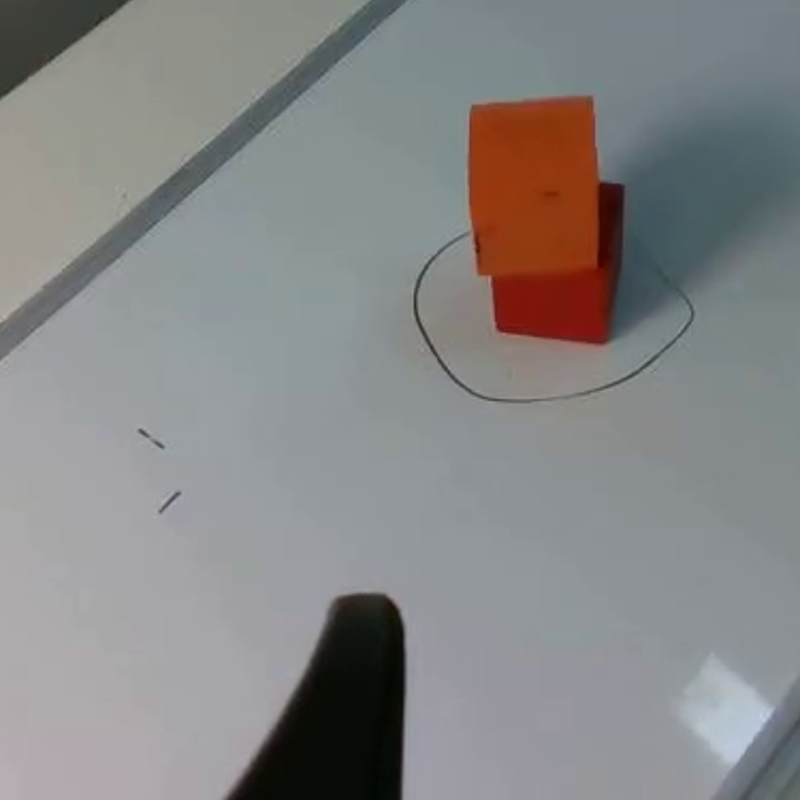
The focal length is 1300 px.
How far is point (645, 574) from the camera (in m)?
0.506
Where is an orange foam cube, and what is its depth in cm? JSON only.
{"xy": [532, 150], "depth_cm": 50.4}
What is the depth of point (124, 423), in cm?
58.5
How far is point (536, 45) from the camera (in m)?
0.690
